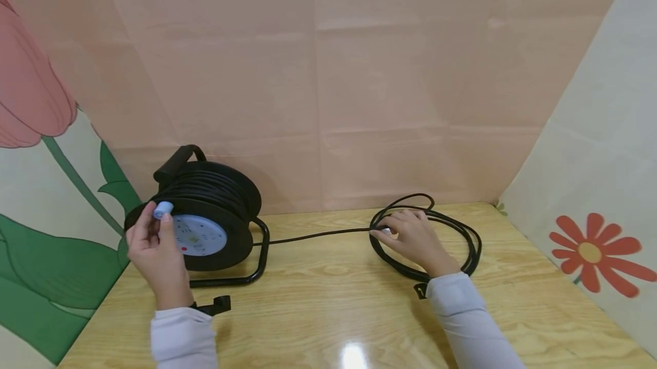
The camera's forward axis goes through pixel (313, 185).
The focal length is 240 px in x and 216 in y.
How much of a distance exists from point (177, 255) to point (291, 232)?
0.331 metres

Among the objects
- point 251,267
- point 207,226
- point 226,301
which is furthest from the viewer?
point 251,267

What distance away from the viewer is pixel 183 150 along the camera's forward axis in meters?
0.443

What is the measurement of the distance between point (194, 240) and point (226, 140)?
25.5 cm

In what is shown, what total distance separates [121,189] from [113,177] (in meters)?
0.043

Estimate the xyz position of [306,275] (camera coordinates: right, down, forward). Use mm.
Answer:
(-15, 228, 557)

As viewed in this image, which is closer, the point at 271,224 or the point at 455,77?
the point at 455,77

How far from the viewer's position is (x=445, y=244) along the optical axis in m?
0.621

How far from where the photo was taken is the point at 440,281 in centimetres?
39.0

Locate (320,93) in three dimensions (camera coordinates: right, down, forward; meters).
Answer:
(0.016, -0.209, 0.504)

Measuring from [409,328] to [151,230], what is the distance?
1.612 feet

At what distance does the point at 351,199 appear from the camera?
740mm

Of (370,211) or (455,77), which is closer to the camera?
(455,77)

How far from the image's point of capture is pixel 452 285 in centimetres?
38.1

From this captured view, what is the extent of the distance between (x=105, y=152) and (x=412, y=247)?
701 mm

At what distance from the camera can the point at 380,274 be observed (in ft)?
1.802

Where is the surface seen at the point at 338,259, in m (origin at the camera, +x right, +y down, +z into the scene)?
(0.060, 0.199, 0.588)

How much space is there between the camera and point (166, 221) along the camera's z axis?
15.06 inches

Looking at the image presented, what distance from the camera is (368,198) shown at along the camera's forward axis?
0.749 meters

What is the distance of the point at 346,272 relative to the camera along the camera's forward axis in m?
0.557

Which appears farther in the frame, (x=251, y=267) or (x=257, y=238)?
(x=257, y=238)

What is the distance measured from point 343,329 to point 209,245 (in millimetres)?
312

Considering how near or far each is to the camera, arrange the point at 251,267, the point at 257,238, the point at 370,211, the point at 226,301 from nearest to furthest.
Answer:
the point at 226,301 < the point at 251,267 < the point at 257,238 < the point at 370,211
